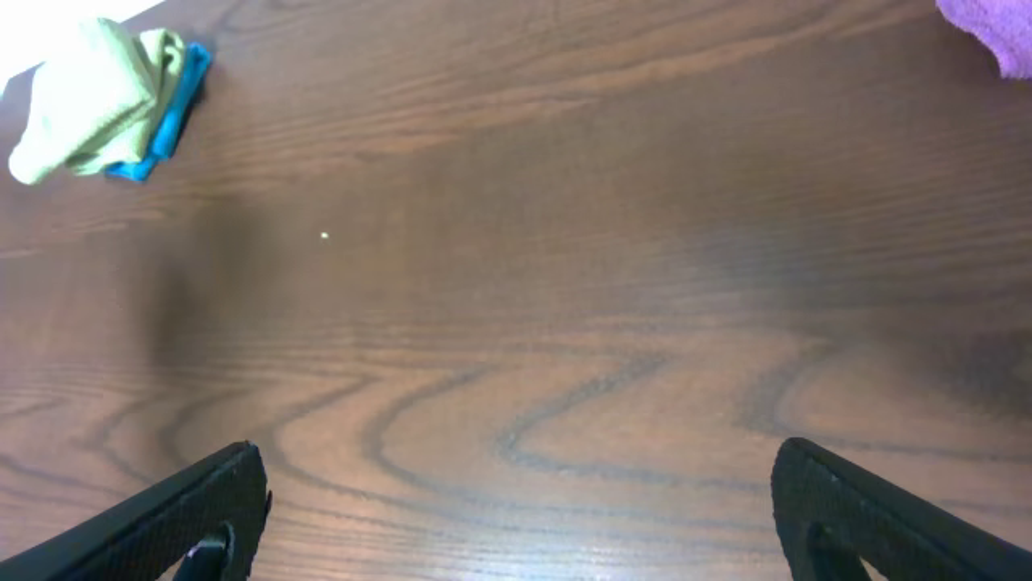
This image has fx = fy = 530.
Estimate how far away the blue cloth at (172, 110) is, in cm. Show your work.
Real span: about 16.1 cm
Endpoints: (127, 177), (210, 56)
Span in pixels = sqrt((210 - 127)^2 + (177 - 56)^2) = 147 px
Depth = focal length * real span / span in pixels = 530 * 16.1 / 147 = 58.0 cm
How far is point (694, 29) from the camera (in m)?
0.344
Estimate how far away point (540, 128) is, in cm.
37.1
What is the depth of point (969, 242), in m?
0.248
